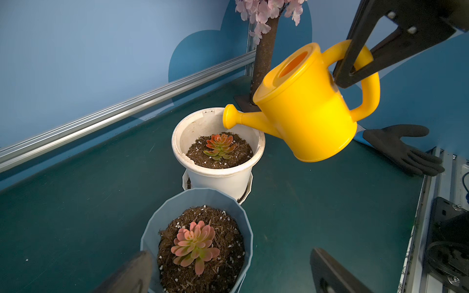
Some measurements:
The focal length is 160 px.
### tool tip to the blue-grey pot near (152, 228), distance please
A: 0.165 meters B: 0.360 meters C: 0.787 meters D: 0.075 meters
A: 0.165 meters

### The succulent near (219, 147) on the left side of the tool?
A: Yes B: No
A: Yes

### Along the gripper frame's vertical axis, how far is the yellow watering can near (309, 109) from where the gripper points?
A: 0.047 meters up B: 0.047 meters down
A: 0.047 meters up

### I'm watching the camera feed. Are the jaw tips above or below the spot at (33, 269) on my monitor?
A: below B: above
B: above

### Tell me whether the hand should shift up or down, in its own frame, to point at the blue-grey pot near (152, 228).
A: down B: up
A: down

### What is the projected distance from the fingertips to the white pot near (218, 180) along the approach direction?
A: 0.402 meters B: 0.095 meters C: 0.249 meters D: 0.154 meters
D: 0.154 meters

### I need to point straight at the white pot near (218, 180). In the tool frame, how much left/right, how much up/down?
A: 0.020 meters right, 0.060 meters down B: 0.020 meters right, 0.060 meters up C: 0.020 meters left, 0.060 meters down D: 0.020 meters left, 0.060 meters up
C: 0.020 meters left, 0.060 meters down

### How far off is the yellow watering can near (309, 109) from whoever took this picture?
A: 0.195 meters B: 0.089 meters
A: 0.195 meters

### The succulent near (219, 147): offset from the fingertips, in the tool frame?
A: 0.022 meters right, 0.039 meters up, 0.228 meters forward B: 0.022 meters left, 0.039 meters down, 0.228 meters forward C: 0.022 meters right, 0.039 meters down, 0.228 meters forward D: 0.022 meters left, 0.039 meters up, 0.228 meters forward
B: 0.022 meters left, 0.039 meters down, 0.228 meters forward

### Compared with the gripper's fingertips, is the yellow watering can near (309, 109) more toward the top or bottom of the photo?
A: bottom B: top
B: top

